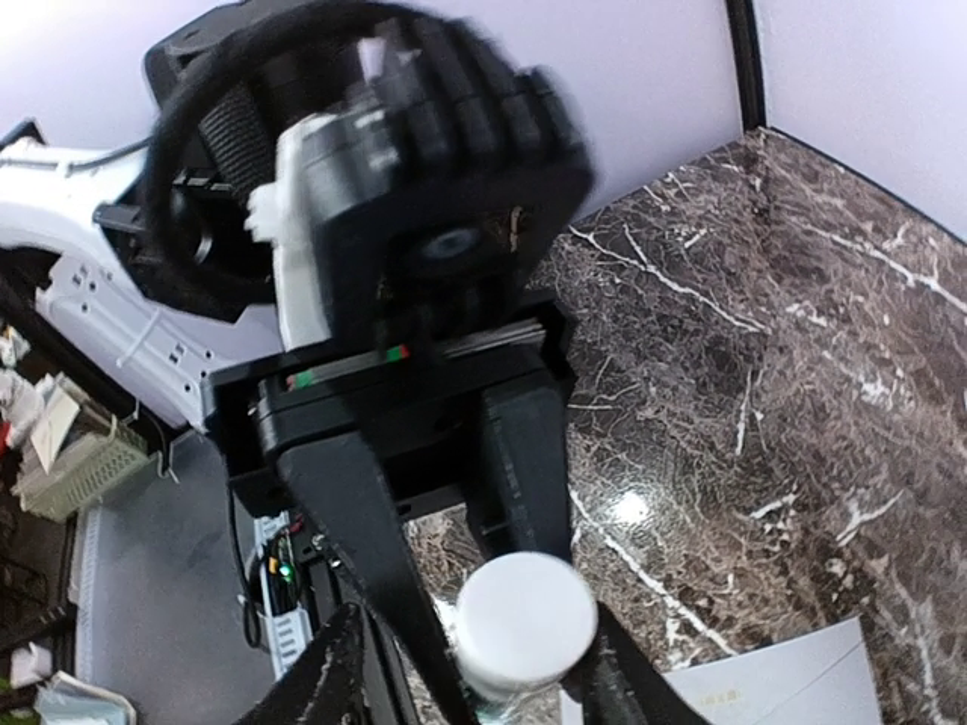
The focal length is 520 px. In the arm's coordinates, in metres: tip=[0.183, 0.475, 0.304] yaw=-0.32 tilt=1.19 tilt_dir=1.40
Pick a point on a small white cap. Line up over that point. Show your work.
Small white cap: pixel (525, 604)
Going straight down, the gripper lands at: (471, 626)
Gap right in the picture ≈ 0.015 m
Gap up in the picture ≈ 0.000 m
Picture right, in the arm's axes = (cos(yaw), sin(yaw)) = (cos(-0.32), sin(-0.32)) = (0.949, -0.315)
Picture up, in the arm's axes = (-sin(yaw), cos(yaw)) = (0.315, 0.949)
Move = gap right × picture right + gap up × picture up = 0.015 × (0.949, -0.315) + 0.000 × (0.315, 0.949) = (0.014, -0.005) m
New position = tip + move = (0.183, 0.475) + (0.014, -0.005) = (0.197, 0.470) m
Length of the move = √(0.014² + (-0.005)²) = 0.015 m
Lined up already (within 0.02 m)? 0.015 < 0.02, so yes
